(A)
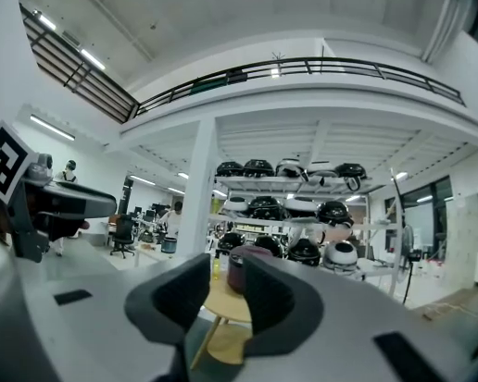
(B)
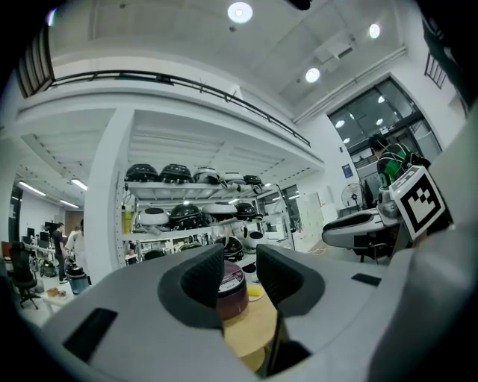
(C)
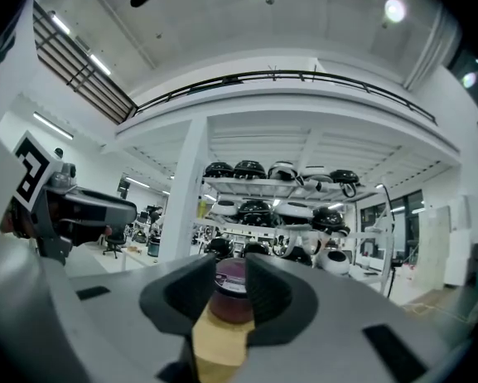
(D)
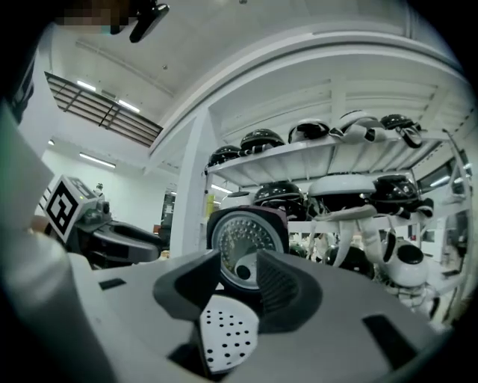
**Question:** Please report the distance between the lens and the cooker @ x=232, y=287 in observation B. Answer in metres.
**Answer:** Estimated at 0.36 meters.

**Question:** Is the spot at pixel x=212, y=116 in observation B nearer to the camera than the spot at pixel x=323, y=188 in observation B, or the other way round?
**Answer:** The spot at pixel x=212, y=116 in observation B is closer.

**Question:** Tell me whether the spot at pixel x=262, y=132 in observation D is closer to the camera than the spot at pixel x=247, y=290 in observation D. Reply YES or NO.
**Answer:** NO

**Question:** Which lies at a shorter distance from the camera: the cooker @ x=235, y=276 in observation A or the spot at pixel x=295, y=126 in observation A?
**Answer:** The cooker @ x=235, y=276 in observation A, by the look of it.

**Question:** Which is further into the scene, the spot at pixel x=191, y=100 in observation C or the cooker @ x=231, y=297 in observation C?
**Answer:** I think the spot at pixel x=191, y=100 in observation C.

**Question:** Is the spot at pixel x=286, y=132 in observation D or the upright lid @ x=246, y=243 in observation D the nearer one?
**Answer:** It's the upright lid @ x=246, y=243 in observation D.

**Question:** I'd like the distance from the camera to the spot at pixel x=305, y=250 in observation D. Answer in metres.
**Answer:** Somewhere near 0.68 meters.

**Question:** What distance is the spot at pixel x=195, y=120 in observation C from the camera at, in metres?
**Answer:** It's roughly 1.40 meters from the lens.

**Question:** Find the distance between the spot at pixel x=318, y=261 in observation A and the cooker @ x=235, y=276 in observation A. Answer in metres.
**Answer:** Roughly 0.99 meters.

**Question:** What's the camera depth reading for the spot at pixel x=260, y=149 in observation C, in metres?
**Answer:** Close to 2.35 meters.

